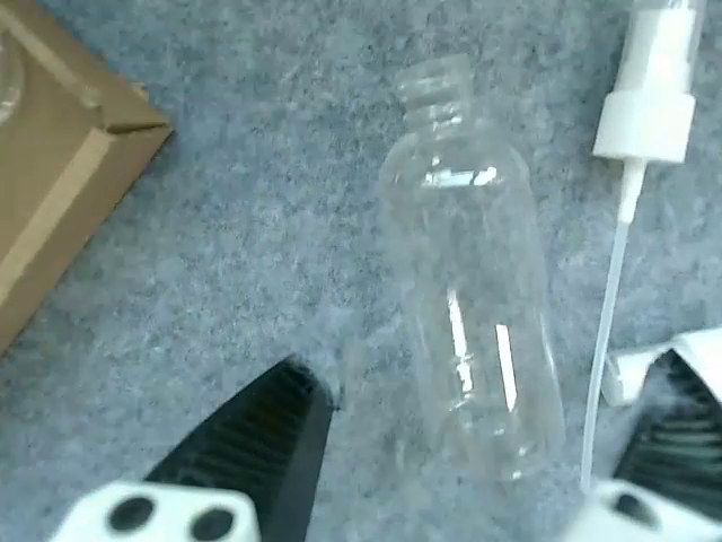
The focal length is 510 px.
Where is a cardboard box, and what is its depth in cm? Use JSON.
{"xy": [53, 158], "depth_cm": 16.0}
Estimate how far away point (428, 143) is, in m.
0.156
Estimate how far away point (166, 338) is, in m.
0.178
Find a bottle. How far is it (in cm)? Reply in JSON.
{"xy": [463, 243], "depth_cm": 16.4}
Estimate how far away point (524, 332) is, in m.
0.173
